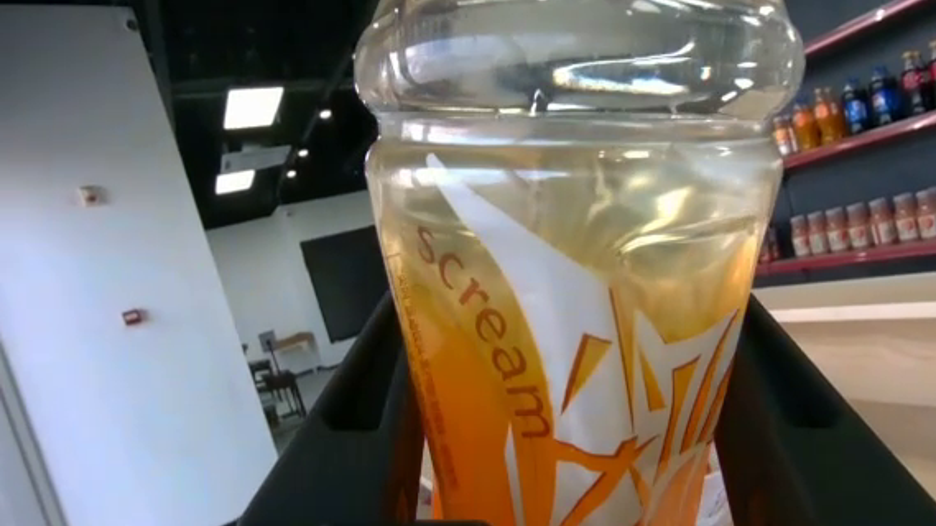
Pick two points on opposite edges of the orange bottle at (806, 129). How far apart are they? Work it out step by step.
Actual size ≈ 18.7 cm
Opposite edges: (798, 104), (812, 148)
Size in the image = sqrt((812 - 798)^2 + (148 - 104)^2) = 46 px
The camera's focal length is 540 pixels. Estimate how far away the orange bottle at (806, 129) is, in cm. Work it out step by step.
Depth = focal length * actual size / size in the image = 540 * 18.7 / 46 = 219.5 cm
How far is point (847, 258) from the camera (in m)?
2.066
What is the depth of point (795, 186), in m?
2.332
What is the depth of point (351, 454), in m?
0.075
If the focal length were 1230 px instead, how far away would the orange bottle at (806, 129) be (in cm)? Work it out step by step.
Depth = focal length * actual size / size in the image = 1230 * 18.7 / 46 = 500.0 cm
